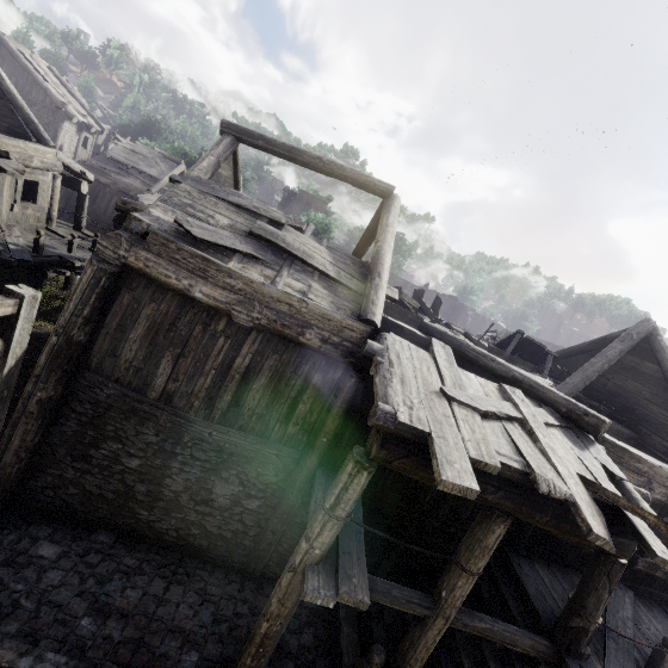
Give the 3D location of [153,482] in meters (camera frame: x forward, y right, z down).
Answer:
(7.68, -3.55, 2.92)

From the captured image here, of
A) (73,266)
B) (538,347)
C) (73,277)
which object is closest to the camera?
(538,347)

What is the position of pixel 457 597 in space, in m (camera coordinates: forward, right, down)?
(5.82, 1.88, 3.97)

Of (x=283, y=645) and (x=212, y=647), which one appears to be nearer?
(x=212, y=647)

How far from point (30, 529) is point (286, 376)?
18.2ft

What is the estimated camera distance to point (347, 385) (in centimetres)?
732

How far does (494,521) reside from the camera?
5.64 m

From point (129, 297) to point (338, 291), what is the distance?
3.86 meters

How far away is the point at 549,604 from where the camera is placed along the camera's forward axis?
713 centimetres

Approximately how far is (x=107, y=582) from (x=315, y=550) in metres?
4.25

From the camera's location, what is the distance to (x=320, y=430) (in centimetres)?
757

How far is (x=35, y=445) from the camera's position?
287 inches

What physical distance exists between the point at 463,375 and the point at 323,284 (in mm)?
3258

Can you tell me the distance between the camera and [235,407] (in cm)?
745

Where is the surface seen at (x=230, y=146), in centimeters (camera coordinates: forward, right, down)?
(1012, -273, -501)

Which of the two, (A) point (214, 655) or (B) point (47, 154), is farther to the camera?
(B) point (47, 154)

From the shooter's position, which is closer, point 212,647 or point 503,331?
point 212,647

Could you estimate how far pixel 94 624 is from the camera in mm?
6331

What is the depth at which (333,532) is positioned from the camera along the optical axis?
18.2ft

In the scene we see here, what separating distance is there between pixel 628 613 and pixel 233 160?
14.4 m

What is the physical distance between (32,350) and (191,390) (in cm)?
842

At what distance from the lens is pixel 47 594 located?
6.46m

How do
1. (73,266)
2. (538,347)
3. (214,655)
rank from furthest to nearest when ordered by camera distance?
(73,266) → (538,347) → (214,655)
